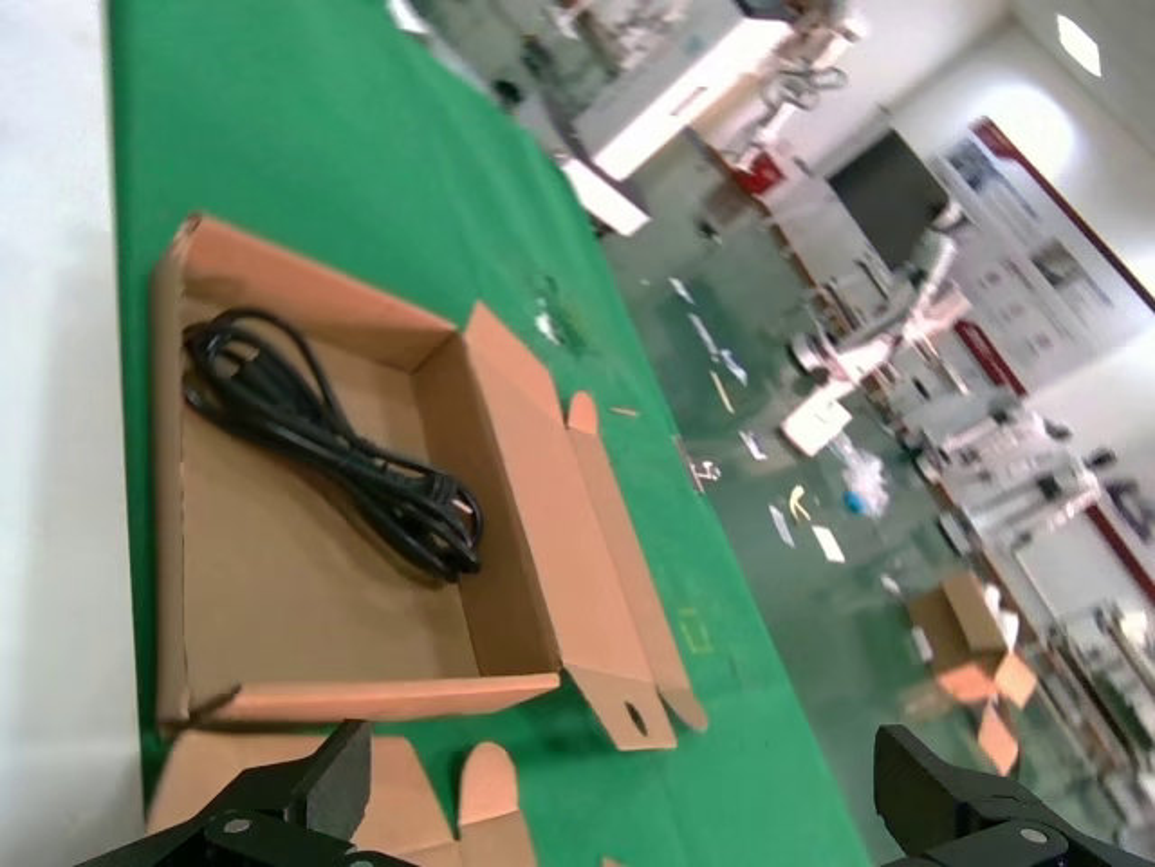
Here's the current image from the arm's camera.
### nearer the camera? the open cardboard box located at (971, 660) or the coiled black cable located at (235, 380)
coiled black cable

